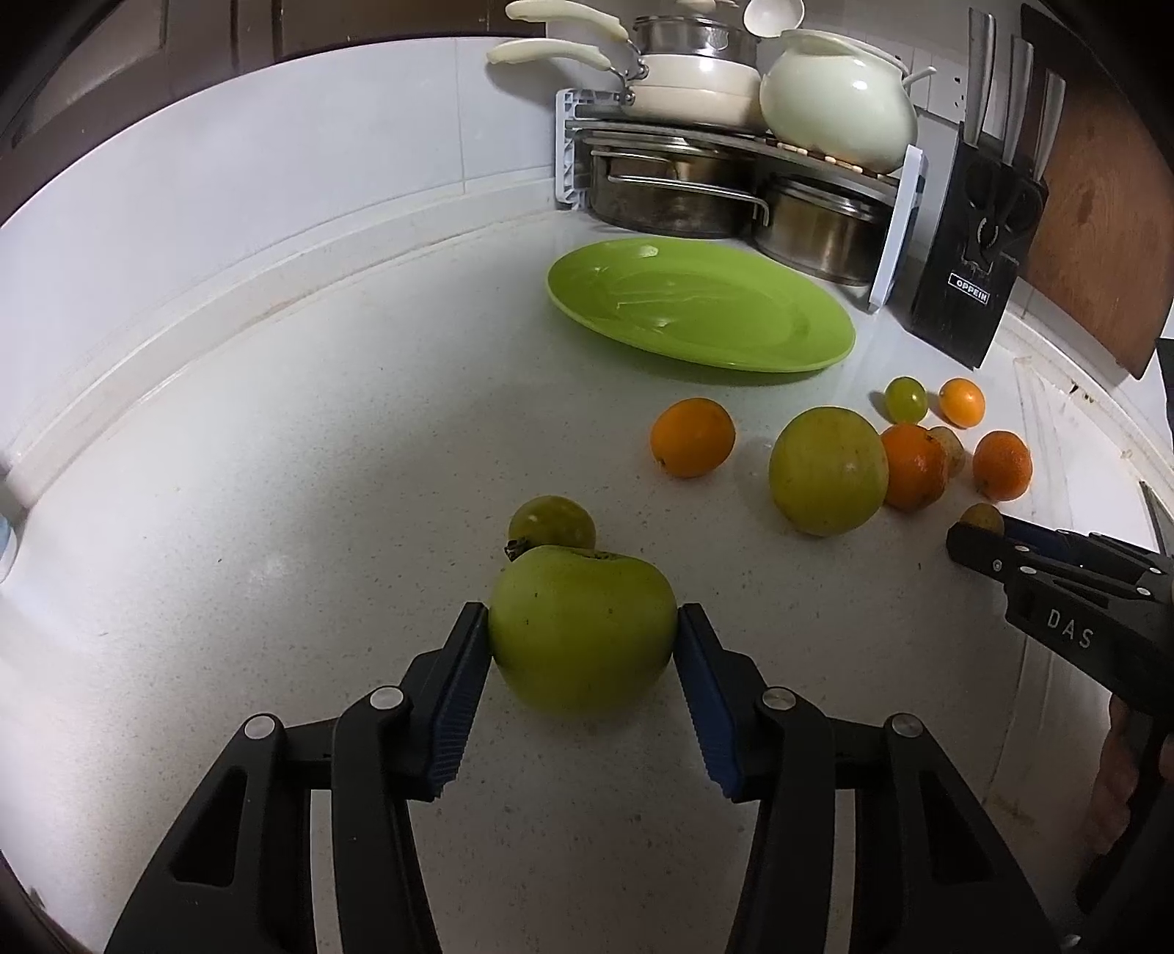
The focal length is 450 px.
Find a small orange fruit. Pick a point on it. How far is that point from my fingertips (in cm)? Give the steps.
Where the fingertips would meet: pixel (582, 616), depth ≈ 13.1 cm
Small orange fruit: pixel (690, 439), depth ≈ 17.3 cm
Ahead = object depth - fingertip depth = 17.3 - 13.1 = 4.2 cm
Right of the fingertips ≈ 4.2 cm
Down from the fingertips ≈ -5.8 cm
Distance = sqrt(ahead^2 + right^2 + down^2) = sqrt(4.2^2 + 4.2^2 + (-5.8)^2) = 8.3 cm
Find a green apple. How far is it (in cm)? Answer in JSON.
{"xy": [580, 624], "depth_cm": 9.6}
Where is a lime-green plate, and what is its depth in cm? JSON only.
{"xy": [703, 303], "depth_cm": 29.7}
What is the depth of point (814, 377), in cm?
24.8
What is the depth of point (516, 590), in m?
0.10
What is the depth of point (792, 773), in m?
0.05
